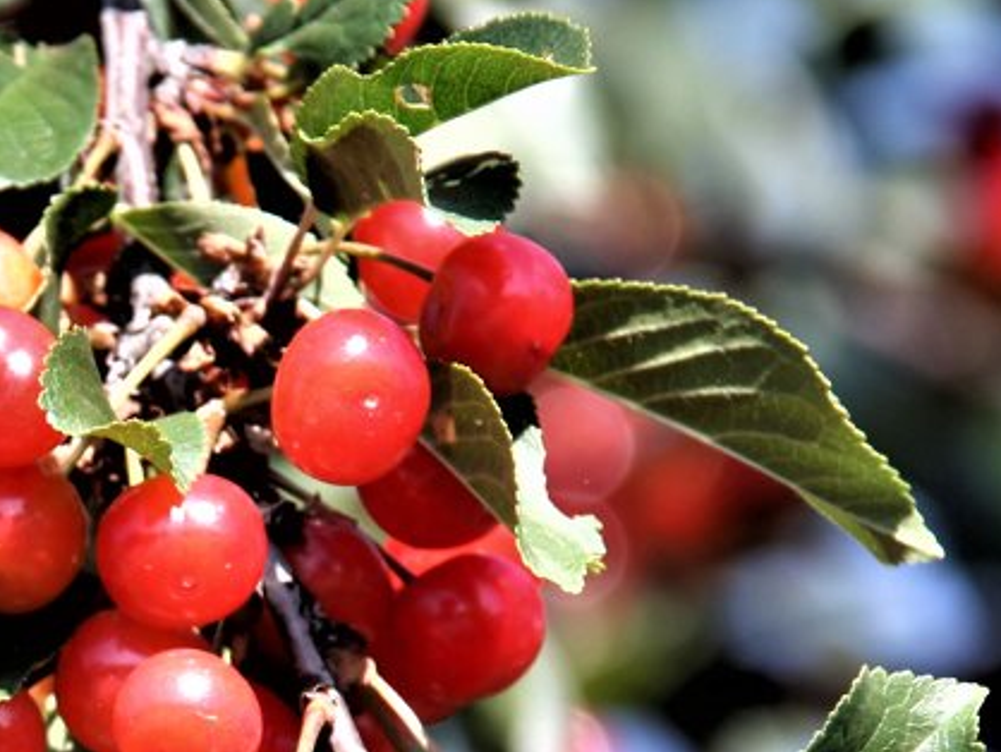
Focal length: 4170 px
Q1. what depth is the dark green leaf at x=743, y=401 at
I need it in m. No need to be exact. Number only.
A1. 0.36

